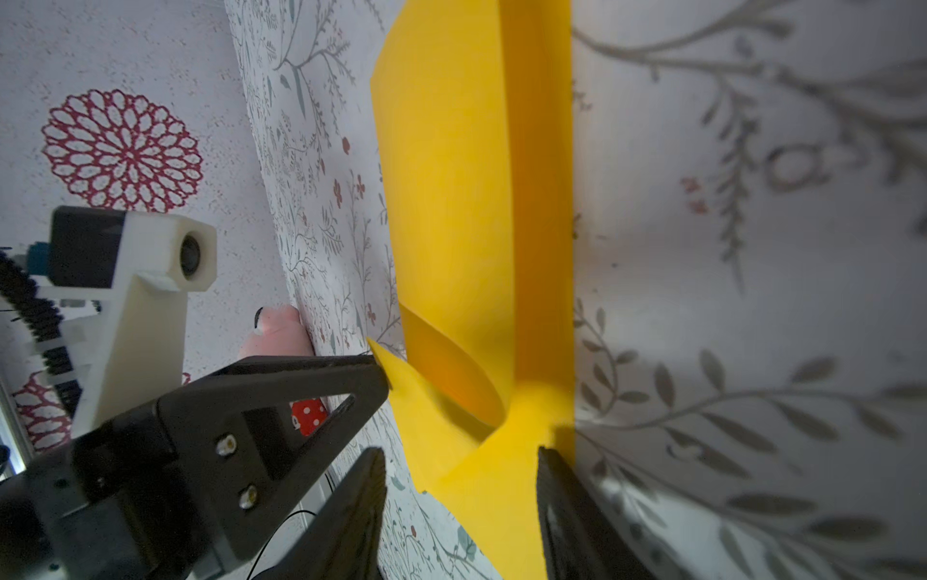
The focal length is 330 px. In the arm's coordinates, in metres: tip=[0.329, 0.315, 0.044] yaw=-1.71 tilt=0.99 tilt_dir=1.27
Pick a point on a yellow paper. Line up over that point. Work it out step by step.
Yellow paper: pixel (471, 73)
Where the gripper would land: (515, 433)
Offset right in the image: about -0.017 m
Offset up in the image: about 0.100 m
Image right, in the arm's axes = (cos(yaw), sin(yaw)) = (cos(-1.71), sin(-1.71)) = (-0.139, -0.990)
Image up, in the arm's axes = (-sin(yaw), cos(yaw)) = (0.990, -0.139)
Move = offset right * image right + offset up * image up = -0.017 * (-0.139, -0.990) + 0.100 * (0.990, -0.139) = (0.101, 0.003) m
Goal = tip + move = (0.329, 0.315) + (0.101, 0.003) = (0.430, 0.318) m
Distance to move = sqrt(0.101^2 + 0.003^2) = 0.101 m
Lined up before moving (within 0.02 m)? 0.101 >= 0.02, so no
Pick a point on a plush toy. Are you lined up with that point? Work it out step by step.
Plush toy: pixel (278, 337)
Where the gripper would land: (515, 433)
Offset right in the image: about -0.372 m
Offset up in the image: about -0.116 m (measured in the arm's xy plane; from this camera angle, the point appears above the landing spot)
Image right, in the arm's axes = (cos(yaw), sin(yaw)) = (cos(-1.71), sin(-1.71)) = (-0.139, -0.990)
Image up, in the arm's axes = (-sin(yaw), cos(yaw)) = (0.990, -0.139)
Move = offset right * image right + offset up * image up = -0.372 * (-0.139, -0.990) + (-0.116) * (0.990, -0.139) = (-0.063, 0.384) m
Goal = tip + move = (0.329, 0.315) + (-0.063, 0.384) = (0.266, 0.699) m
Distance to move = sqrt((-0.063)^2 + 0.384^2) = 0.389 m
Lined up (within 0.02 m)? 0.389 >= 0.02, so no
